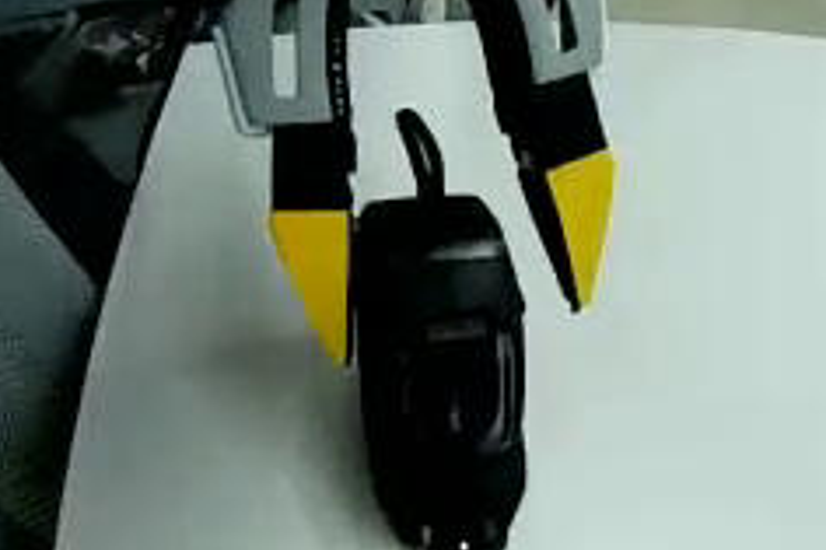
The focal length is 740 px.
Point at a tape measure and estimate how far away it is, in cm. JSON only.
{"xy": [442, 352], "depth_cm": 19.0}
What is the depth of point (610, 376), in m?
0.281
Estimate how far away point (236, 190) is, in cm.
36.1
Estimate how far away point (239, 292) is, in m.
0.304
